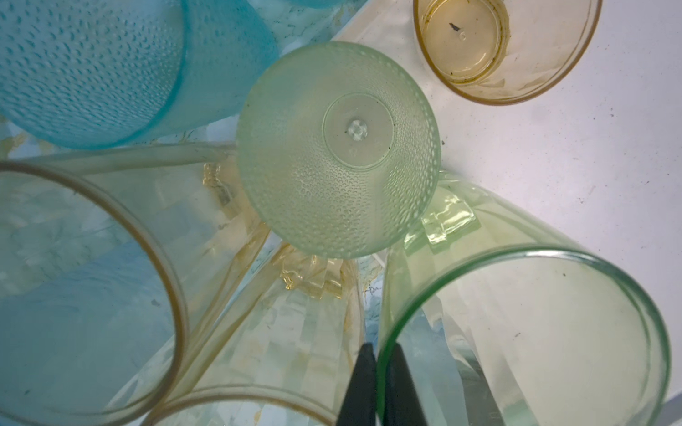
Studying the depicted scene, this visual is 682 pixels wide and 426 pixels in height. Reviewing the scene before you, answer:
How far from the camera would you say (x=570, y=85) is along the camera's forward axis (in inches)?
6.92

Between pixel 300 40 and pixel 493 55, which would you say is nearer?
pixel 493 55

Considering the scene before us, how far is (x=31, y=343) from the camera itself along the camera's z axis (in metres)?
0.128

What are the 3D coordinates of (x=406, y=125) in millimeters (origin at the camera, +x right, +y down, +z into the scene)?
(24, -30, 107)

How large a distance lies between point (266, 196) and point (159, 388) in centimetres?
6.5

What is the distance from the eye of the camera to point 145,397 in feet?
0.373

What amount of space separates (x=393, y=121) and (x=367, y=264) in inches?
5.81

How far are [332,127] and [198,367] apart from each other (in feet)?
0.286

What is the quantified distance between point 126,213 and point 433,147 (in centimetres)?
9.5

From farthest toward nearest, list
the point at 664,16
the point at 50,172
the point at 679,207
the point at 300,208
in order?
the point at 679,207 > the point at 664,16 > the point at 300,208 > the point at 50,172

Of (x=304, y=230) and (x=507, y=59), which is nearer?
(x=304, y=230)

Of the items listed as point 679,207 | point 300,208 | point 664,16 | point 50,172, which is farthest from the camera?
point 679,207

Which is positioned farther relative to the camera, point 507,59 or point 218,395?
point 507,59

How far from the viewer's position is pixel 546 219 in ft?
0.677

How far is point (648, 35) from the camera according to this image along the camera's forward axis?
0.522 feet

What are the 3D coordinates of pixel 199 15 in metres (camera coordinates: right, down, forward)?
(-0.044, -0.058, 0.097)

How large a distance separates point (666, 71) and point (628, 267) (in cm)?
13.0

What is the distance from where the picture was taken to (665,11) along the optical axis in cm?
15.3

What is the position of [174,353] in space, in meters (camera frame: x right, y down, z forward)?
(-0.048, 0.038, 0.101)

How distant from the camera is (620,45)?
0.164 meters

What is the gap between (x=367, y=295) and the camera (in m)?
0.248

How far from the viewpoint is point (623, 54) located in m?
0.165

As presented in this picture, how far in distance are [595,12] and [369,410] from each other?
148mm
